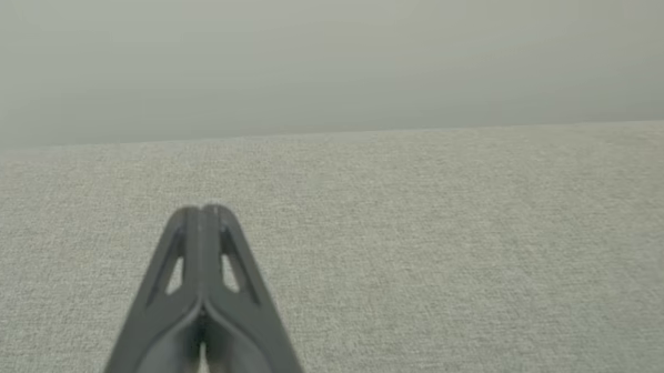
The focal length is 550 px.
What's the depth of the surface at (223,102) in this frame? roughly 71.3 centimeters
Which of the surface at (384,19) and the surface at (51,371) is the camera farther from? the surface at (384,19)
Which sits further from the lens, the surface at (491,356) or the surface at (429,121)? the surface at (429,121)
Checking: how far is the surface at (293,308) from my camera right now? roughly 29.3 centimeters
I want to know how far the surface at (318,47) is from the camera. roughly 68.8 centimeters
